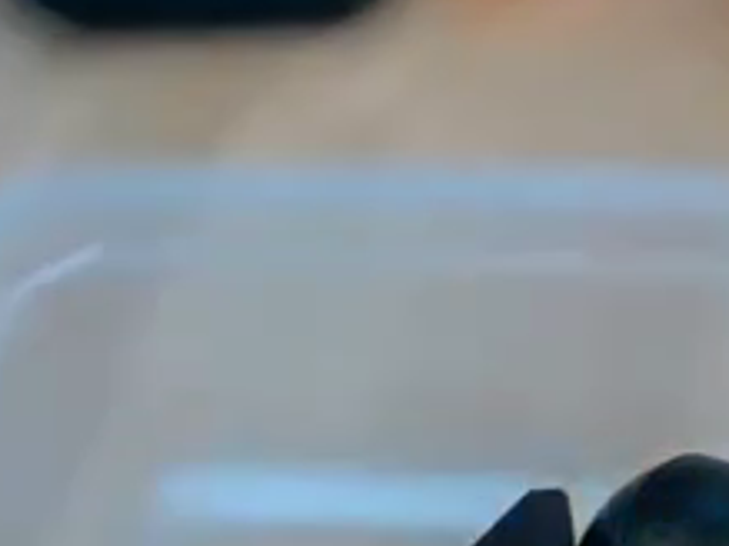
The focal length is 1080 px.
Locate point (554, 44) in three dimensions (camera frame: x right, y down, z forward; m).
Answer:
(0.054, -0.064, 0.303)

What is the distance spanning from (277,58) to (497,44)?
67 millimetres

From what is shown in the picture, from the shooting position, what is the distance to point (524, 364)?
24.7 cm

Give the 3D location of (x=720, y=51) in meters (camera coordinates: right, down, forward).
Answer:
(0.096, -0.060, 0.283)

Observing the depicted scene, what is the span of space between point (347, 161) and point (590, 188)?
6.9cm

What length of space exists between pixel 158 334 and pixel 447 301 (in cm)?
7.5

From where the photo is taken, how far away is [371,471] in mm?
244

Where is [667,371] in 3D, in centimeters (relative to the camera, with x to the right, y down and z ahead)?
(6.8, 2.2, 23.4)

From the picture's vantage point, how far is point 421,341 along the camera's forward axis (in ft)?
0.853

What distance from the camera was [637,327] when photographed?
24.3 cm

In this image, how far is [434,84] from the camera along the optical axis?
1.012 feet

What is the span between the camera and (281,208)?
0.299m

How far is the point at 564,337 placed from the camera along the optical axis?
247mm

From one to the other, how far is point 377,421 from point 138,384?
6.5cm

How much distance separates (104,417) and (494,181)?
0.112 metres

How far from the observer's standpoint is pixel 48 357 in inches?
11.63

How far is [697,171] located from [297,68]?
0.410 feet

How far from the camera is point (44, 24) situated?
1.251 ft
